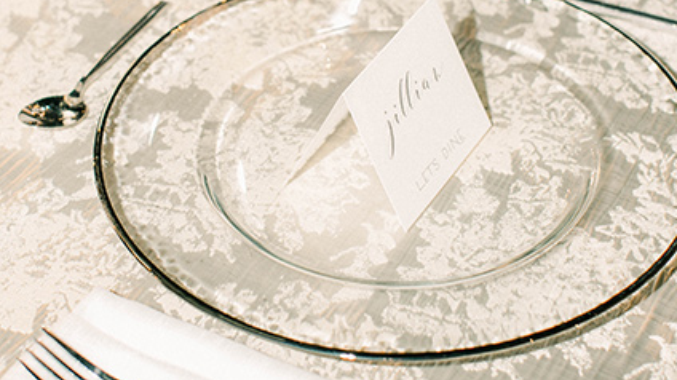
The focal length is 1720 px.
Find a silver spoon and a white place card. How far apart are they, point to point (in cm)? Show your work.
Silver spoon: pixel (74, 98), depth ≈ 90.9 cm
White place card: pixel (417, 112), depth ≈ 83.4 cm
Gap in the image plane ≈ 17.6 cm
Depth gap = 90.9 − 83.4 = 7.5 cm
Distance = √(gap in the image plane² + depth gap²) = √(17.6² + 7.5²) = 19.1 cm
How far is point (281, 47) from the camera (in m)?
0.927
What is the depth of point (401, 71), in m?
0.828
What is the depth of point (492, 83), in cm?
90.0
